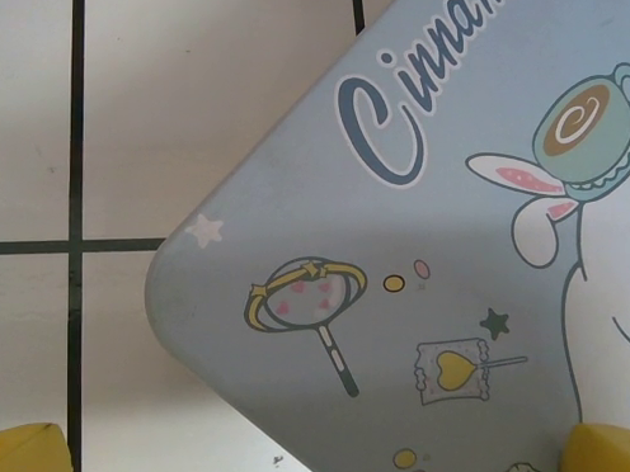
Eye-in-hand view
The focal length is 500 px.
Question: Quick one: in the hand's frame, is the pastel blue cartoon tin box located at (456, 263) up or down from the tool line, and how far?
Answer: 3.1 cm up.

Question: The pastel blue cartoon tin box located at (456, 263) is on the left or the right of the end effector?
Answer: Right.

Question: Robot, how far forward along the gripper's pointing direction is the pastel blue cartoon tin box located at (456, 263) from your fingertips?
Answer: About 1.6 cm.

